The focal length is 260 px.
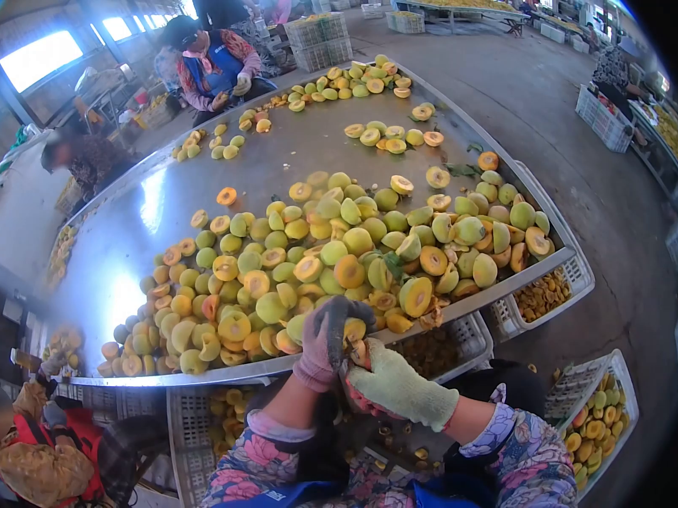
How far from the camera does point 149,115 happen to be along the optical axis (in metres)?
2.207

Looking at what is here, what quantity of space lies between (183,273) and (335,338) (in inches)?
19.24

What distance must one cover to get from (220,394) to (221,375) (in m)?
0.424

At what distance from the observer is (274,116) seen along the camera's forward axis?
0.918 metres

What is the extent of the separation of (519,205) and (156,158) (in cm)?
138.8

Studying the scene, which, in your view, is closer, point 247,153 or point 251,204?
point 251,204

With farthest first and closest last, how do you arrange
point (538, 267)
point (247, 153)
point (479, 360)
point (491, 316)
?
1. point (247, 153)
2. point (491, 316)
3. point (479, 360)
4. point (538, 267)

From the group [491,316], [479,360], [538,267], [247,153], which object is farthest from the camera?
[247,153]

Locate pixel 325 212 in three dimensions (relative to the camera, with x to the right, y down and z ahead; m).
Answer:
(-0.027, -0.087, 0.539)

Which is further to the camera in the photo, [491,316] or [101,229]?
[101,229]

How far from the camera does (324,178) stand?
656 millimetres

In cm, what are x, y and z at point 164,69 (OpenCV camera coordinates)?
(-186.1, -207.7, 182.1)

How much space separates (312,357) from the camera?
302 mm

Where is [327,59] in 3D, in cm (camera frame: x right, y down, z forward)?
(-6.0, -189.9, 201.7)

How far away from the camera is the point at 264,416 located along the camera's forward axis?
0.293 metres

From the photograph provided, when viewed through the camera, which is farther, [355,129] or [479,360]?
[355,129]

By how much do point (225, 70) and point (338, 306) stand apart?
1.366m

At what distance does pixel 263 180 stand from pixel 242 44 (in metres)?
0.936

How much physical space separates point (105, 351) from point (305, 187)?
748 mm

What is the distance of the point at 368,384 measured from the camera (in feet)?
0.917

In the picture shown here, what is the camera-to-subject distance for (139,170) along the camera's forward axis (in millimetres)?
958

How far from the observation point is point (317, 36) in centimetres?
176.0

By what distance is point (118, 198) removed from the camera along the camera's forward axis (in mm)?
983
